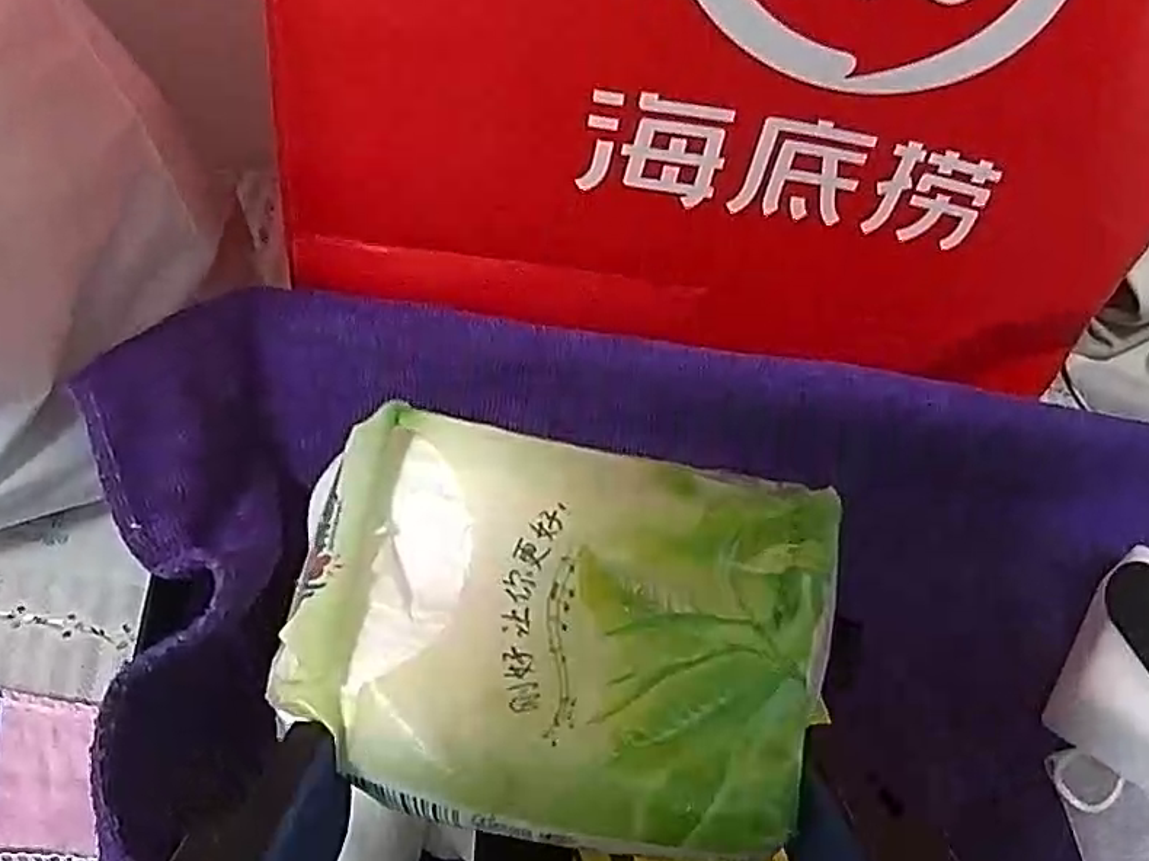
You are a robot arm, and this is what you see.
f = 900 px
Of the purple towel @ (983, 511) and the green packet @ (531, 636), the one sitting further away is the purple towel.
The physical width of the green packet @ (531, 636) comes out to 2.9 in.
